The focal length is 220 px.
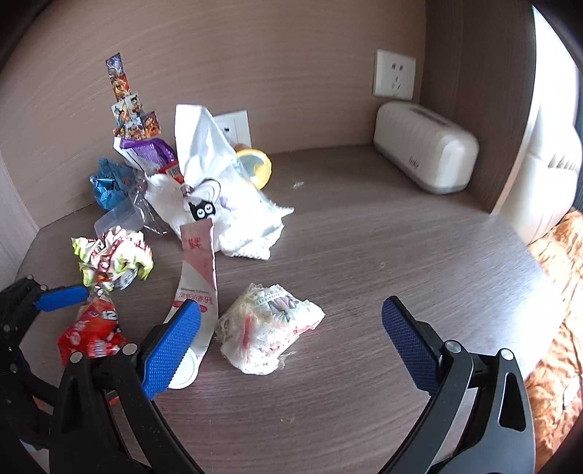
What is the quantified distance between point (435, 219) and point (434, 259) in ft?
0.226

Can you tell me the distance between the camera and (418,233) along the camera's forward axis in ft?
0.717

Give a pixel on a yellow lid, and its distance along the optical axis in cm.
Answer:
(255, 168), 26.6 cm

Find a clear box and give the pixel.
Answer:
[116,218]

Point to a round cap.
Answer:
(184,372)

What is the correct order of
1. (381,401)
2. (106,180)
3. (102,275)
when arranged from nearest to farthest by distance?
(381,401) < (102,275) < (106,180)

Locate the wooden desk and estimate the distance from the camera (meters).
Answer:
(363, 256), 0.203 meters

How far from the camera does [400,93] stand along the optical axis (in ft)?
0.992

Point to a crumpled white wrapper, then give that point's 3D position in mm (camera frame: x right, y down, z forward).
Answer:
[270, 328], at (-12, 52, 123)

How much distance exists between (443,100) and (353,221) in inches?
11.61

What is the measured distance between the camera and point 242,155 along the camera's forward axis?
25.1 cm

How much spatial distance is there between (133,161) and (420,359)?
312 millimetres

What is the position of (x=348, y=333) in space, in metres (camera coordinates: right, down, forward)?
(0.043, 0.070, 0.153)

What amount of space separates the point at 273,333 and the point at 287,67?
0.334 m

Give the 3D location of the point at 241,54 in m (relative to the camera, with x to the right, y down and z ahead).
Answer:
(-0.069, -0.259, 0.228)

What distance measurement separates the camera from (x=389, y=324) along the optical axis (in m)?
0.100

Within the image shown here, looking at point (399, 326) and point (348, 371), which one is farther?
point (348, 371)

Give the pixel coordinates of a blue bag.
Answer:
(109, 182)

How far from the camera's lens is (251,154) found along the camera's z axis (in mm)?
254

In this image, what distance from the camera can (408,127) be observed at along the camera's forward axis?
261 mm

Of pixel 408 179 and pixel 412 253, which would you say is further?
pixel 408 179

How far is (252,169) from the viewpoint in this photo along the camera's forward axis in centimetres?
26.5

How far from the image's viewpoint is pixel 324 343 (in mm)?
149
